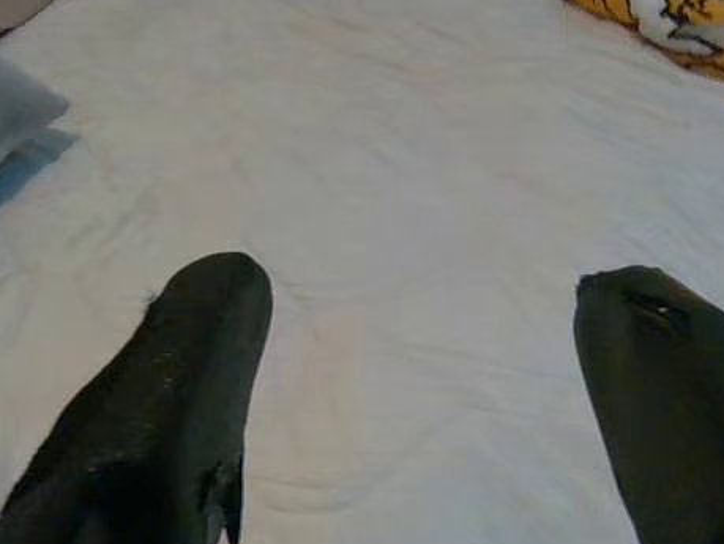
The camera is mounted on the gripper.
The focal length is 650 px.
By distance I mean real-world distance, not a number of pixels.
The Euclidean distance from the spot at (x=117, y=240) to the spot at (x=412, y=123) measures 10.9 inches.
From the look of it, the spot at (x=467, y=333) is 15.0 inches from the camera.
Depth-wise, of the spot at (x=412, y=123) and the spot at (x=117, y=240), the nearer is the spot at (x=117, y=240).
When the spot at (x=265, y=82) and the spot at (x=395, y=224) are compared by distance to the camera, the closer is the spot at (x=395, y=224).
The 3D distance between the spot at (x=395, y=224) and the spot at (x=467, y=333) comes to 4.5 inches.
